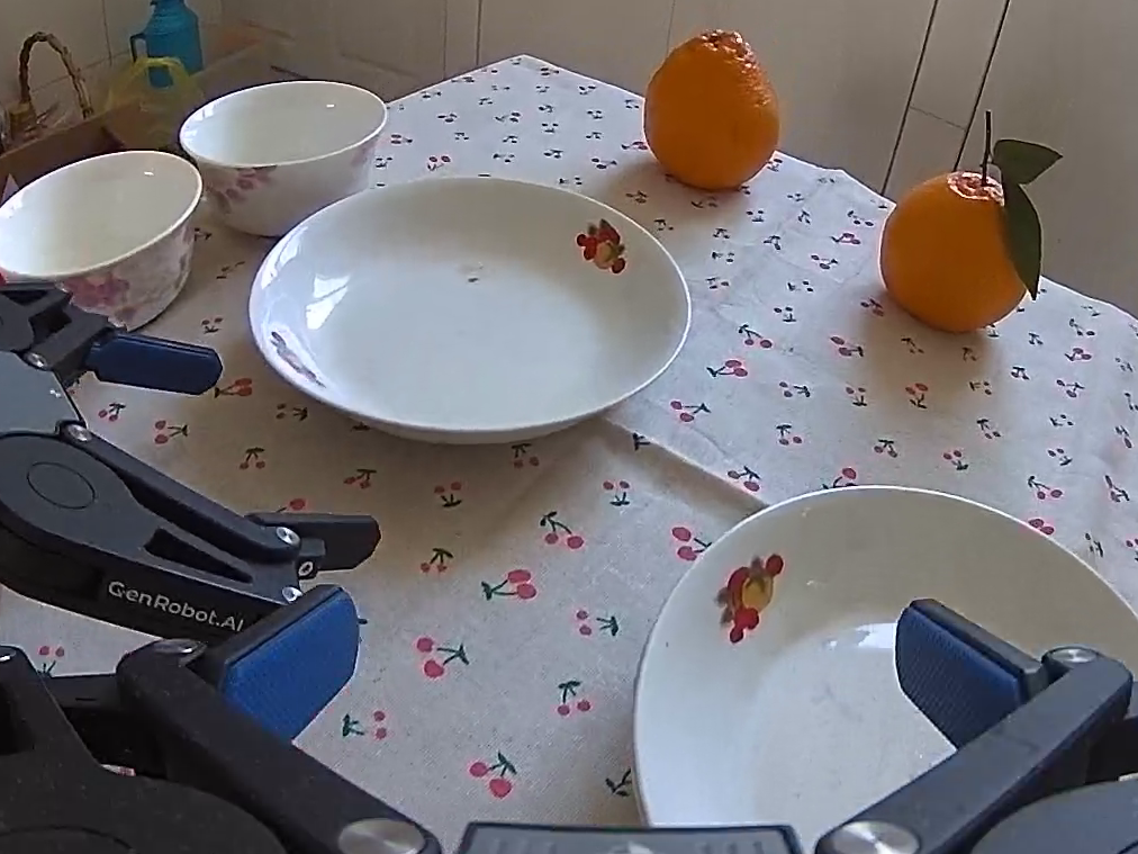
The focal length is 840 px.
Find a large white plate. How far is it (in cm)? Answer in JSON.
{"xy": [473, 311], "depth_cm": 38.2}
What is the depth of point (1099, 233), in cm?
95.7
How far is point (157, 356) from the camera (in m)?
0.267
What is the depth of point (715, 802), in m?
0.214
